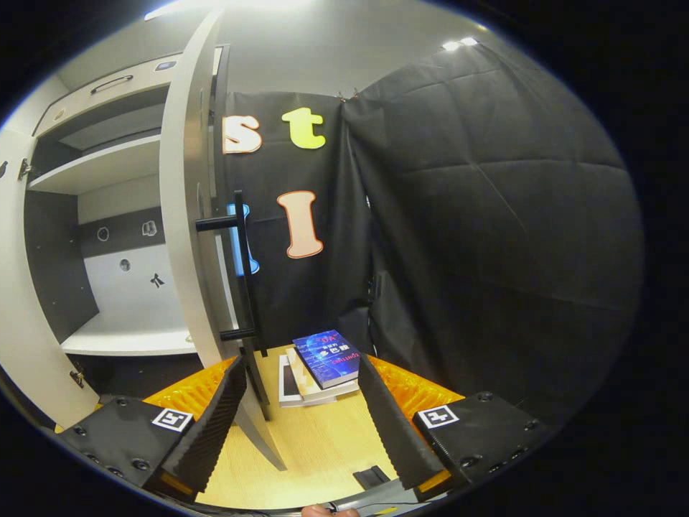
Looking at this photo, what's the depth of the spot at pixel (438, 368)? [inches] That's 29.8 in.
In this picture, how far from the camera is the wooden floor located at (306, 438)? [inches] That's 16.5 in.
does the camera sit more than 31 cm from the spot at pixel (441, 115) yes
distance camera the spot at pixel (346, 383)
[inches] 22.0 in.
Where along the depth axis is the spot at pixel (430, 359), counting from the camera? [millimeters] The spot at pixel (430, 359) sits about 803 mm away.
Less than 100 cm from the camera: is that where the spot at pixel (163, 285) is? yes
